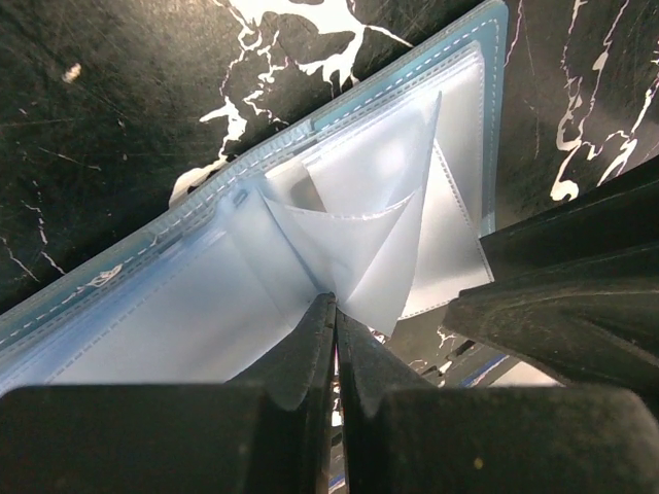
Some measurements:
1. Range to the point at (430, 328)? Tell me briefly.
The distance between the lens and the point at (430, 328) is 23.5cm.
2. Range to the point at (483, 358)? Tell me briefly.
The distance between the lens and the point at (483, 358) is 34.3cm.
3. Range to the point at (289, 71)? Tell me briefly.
The distance between the lens and the point at (289, 71) is 9.3cm.
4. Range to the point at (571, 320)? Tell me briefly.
The distance between the lens and the point at (571, 320) is 12.0cm.
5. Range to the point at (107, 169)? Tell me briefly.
The distance between the lens and the point at (107, 169) is 8.6cm.
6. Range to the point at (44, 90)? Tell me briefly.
The distance between the lens and the point at (44, 90) is 7.2cm.
